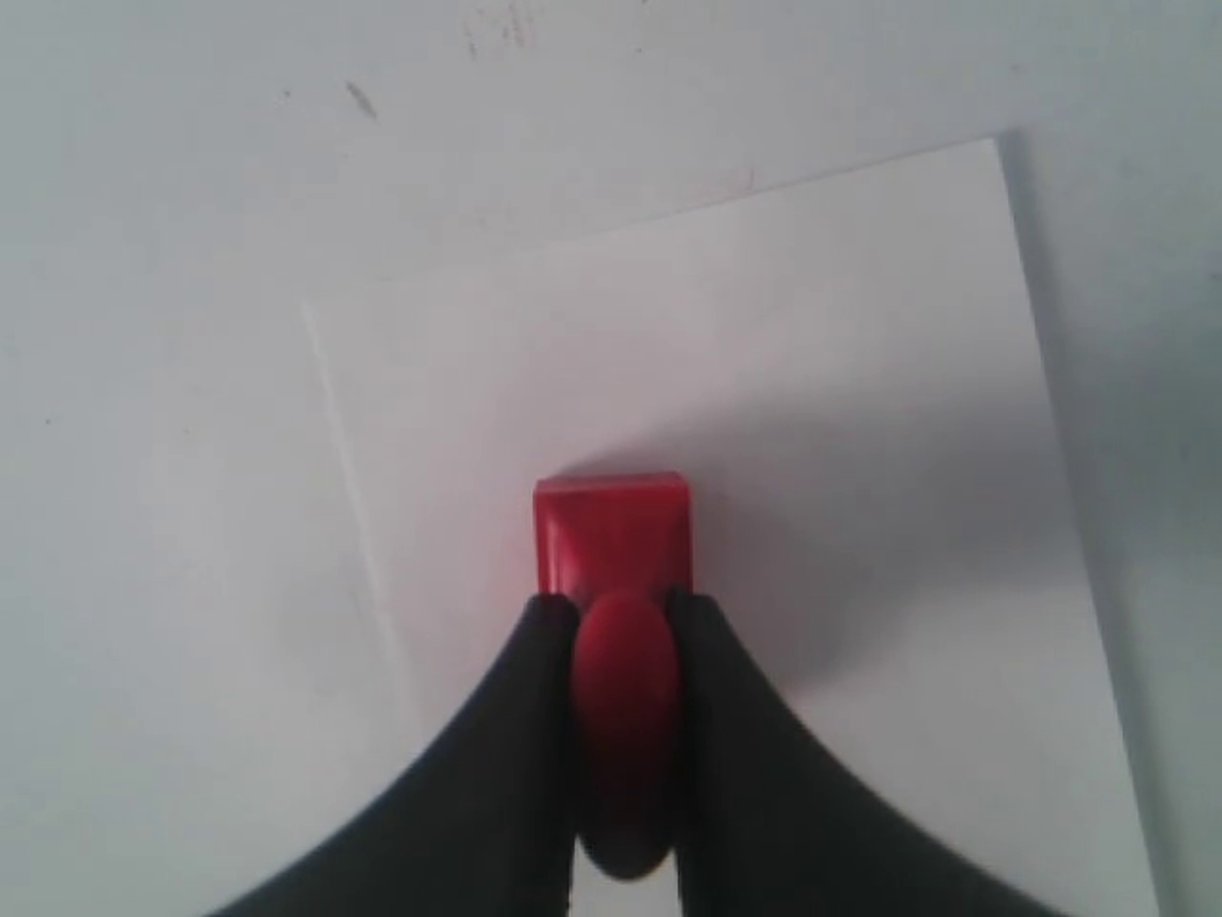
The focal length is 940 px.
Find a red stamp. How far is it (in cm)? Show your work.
Pixel: (611, 535)
Opposite edges: (536, 542), (691, 535)
Apparent size = √((691 - 536)² + (542 - 535)²) = 155 px
True size ≈ 1.9 cm
Distance = focal length · true size / apparent size = 940 · 1.9 / 155 = 11.5 cm
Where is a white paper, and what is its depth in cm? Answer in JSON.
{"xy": [860, 383], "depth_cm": 13.0}
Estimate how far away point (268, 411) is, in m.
0.129
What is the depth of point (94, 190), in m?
0.126
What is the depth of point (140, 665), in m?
0.131
